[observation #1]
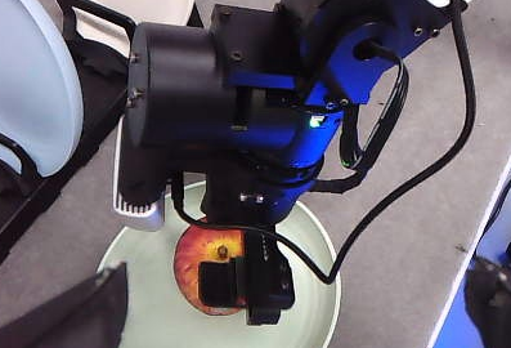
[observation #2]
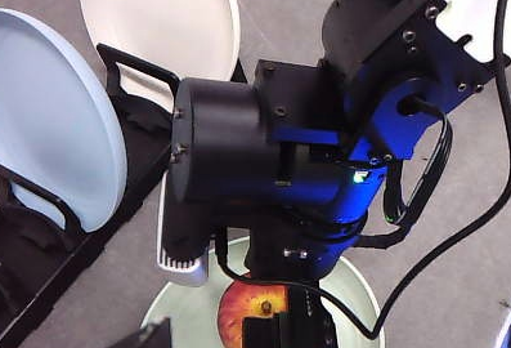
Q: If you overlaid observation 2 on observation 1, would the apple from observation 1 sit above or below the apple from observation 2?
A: Above
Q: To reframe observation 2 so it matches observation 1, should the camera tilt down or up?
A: Down
